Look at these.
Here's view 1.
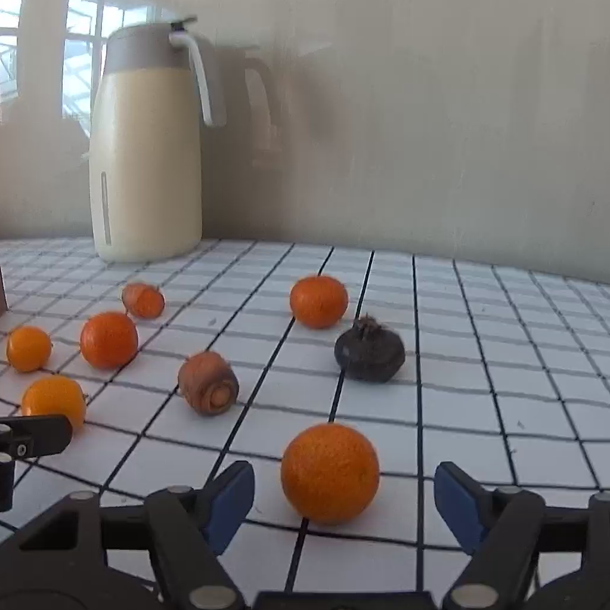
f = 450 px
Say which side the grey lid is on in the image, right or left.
left
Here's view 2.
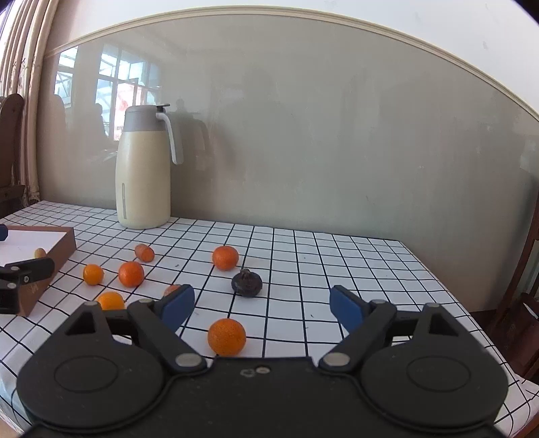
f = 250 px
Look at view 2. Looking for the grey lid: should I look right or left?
left
